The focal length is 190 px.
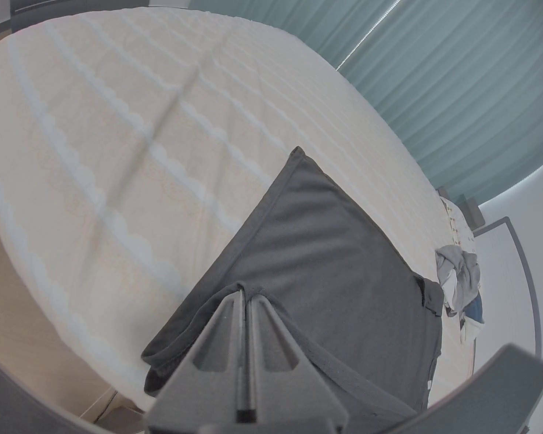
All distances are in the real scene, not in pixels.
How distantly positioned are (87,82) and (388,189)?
2.083 ft

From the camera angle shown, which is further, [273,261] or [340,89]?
[340,89]

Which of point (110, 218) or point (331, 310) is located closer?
point (110, 218)

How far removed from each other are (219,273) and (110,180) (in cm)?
12.3

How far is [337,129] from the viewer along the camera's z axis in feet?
1.433

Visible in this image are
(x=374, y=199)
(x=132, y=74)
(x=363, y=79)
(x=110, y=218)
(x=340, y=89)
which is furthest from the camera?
(x=363, y=79)

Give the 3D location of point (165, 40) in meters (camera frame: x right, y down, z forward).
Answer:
(-0.188, -0.330, 0.230)

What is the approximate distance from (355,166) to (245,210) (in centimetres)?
31.4

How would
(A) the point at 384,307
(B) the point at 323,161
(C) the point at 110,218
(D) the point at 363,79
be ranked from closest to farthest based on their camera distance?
(C) the point at 110,218 → (A) the point at 384,307 → (B) the point at 323,161 → (D) the point at 363,79

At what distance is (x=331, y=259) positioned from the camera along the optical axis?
23.2cm

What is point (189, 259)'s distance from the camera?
0.479 ft

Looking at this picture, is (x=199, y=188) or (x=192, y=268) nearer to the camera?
(x=192, y=268)

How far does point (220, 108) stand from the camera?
233mm

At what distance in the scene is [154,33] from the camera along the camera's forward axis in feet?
0.727

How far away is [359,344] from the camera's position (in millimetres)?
208

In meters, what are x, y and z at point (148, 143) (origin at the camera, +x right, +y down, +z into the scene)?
(-0.121, -0.072, 0.155)

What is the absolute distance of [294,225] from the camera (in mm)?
220

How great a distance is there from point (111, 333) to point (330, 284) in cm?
21.4

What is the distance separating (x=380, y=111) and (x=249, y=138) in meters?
1.551

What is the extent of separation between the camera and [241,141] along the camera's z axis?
0.760ft

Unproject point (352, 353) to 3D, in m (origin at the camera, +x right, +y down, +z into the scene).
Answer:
(0.100, 0.162, 0.196)

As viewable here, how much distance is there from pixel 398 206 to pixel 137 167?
1.890 ft

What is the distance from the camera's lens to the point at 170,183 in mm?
158
